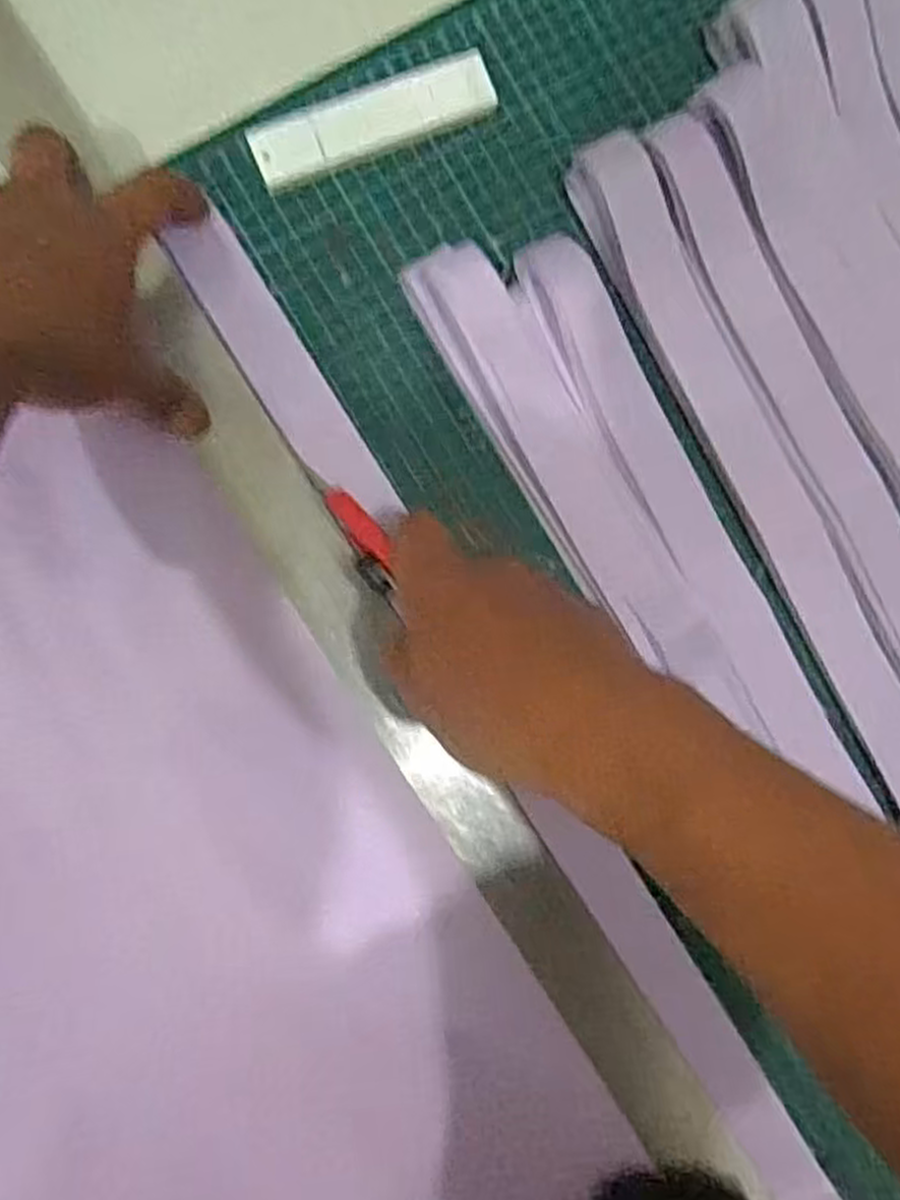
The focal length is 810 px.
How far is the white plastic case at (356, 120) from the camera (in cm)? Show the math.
Edge pixels: (255, 164), (491, 78)
Real size: about 11.8 cm
Apparent size = sqrt((491 - 255)^2 + (164 - 78)^2) = 251 px
Depth = focal length * real size / apparent size = 810 * 11.8 / 251 = 38.1 cm
